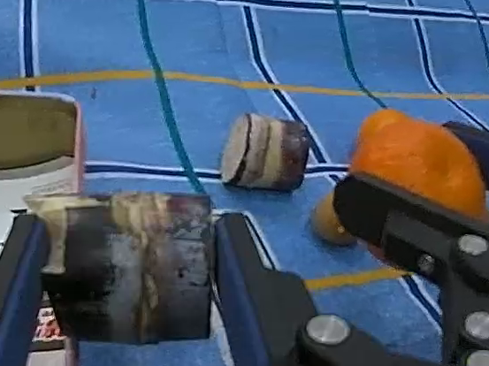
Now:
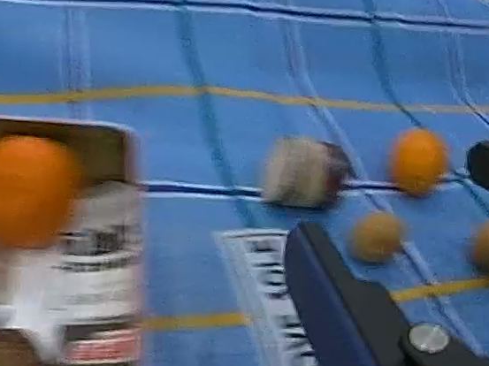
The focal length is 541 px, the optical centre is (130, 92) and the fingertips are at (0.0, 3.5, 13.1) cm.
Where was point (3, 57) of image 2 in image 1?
out of view
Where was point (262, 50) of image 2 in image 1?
[223, 37]
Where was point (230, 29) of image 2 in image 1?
[191, 16]
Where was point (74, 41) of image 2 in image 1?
[29, 28]
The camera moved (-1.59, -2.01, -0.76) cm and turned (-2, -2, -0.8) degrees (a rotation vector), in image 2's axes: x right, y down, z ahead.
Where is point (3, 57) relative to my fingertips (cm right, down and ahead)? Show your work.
In image 1: out of view, so can't triangulate
Estimated depth: about 33.6 cm
Right of the camera: about -8.0 cm
Down from the camera: about -2.3 cm
From the fingertips = (right, down, depth) - fingertips = (-8.0, -2.3, 33.6) - (0.0, 3.5, 13.1) = (-8.0, -5.8, 20.5) cm
Would the fingertips close on that exact spot? no
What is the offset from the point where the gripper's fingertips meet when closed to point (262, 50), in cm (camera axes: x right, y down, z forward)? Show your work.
In image 1: (223, 37)
Lens distortion: small
Corrected for the turn = (223, 37) rotated by (2, 2, 0.8) degrees = (244, 19)
Disparity in y = 19 - 50 = -31 px
Pixels from centre = 19 - 92 = -73 px
Depth = (focal length * move down - pixels from centre * move ahead) / disparity = (541 * (-2.01) - (-73) * (-0.76)) / (-31) = (-1087.41 - 55.48) / (-31) = -1142.89 / (-31) = 36.9 cm
Right of the camera = (x - centre x) * depth / focal length = (262 - 130) * 36.9 / 541 = 9.0 cm
Down from the camera = (y - centre y) * depth / focal length = (50 - 92) * 36.9 / 541 = -2.9 cm
From the fingertips = (right, down, depth) - fingertips = (9.0, -2.9, 36.9) - (0.0, 3.5, 13.1) = (9.0, -6.4, 23.8) cm
Would the fingertips close on that exact spot? no
